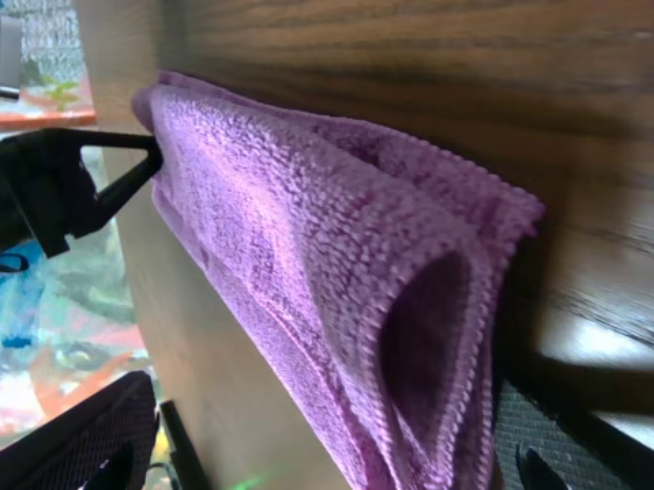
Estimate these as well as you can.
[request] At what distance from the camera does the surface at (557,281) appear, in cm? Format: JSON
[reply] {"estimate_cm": 8.0}
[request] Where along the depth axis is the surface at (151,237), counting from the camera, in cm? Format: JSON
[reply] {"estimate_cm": 49.8}
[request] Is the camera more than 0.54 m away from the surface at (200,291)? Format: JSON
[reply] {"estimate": false}
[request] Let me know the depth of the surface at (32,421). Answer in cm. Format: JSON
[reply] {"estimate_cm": 125.8}
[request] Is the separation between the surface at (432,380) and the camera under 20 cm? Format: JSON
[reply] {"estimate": true}
